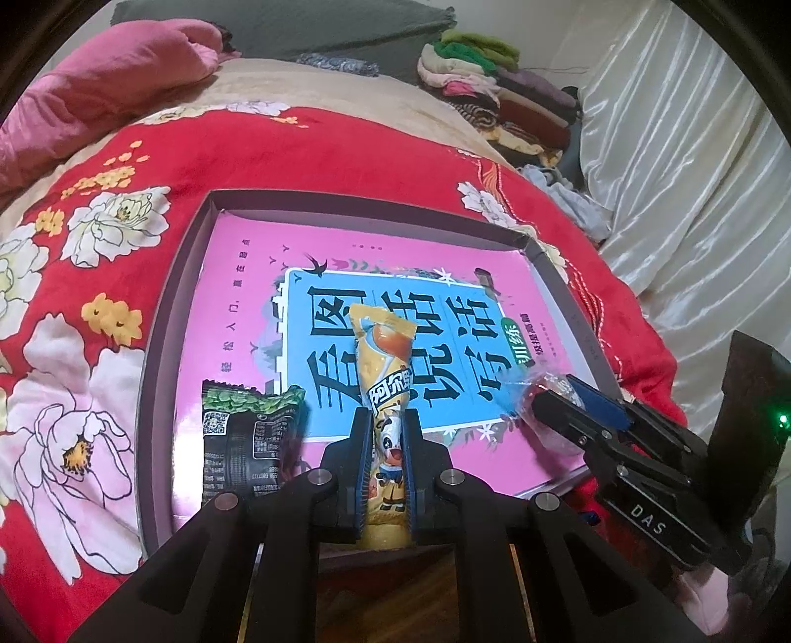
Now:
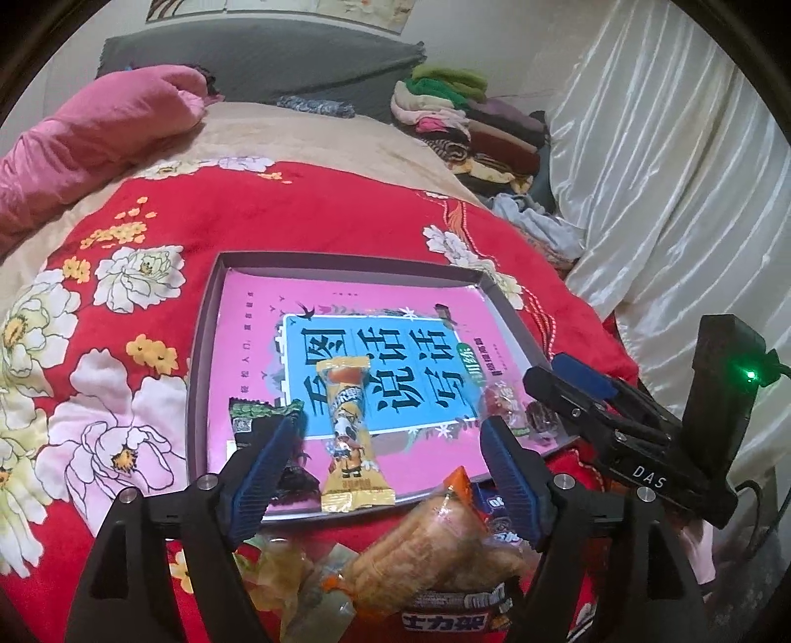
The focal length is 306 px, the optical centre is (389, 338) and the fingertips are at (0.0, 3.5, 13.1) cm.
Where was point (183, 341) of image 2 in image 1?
[152, 301]
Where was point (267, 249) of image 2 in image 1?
[271, 187]
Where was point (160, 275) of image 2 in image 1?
[137, 221]
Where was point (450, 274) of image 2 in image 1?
[491, 235]
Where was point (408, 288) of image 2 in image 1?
[443, 245]
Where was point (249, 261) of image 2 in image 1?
[248, 202]
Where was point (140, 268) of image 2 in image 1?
[116, 214]
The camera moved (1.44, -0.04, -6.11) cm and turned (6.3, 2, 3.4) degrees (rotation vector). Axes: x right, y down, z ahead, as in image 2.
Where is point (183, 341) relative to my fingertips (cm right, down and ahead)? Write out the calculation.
Match in image 1: (152, 301)
Lens distortion: too large to triangulate
Estimated depth ≈ 19.5 cm
Right of the camera ≈ -15.7 cm
Down from the camera ≈ 0.2 cm
From the fingertips = (right, down, depth) - fingertips = (-15.7, 0.2, 19.5) - (0.0, 3.5, 13.1) = (-15.7, -3.3, 6.4) cm
Is that point where the fingertips would close? no
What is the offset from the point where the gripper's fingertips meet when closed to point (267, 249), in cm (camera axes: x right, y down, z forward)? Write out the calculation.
Match in image 1: (271, 187)
Lens distortion: too large to triangulate
Estimated depth ≈ 31.3 cm
Right of the camera ≈ -13.7 cm
Down from the camera ≈ -10.1 cm
From the fingertips = (right, down, depth) - fingertips = (-13.7, -10.1, 31.3) - (0.0, 3.5, 13.1) = (-13.7, -13.6, 18.2) cm
Is that point where the fingertips would close? no
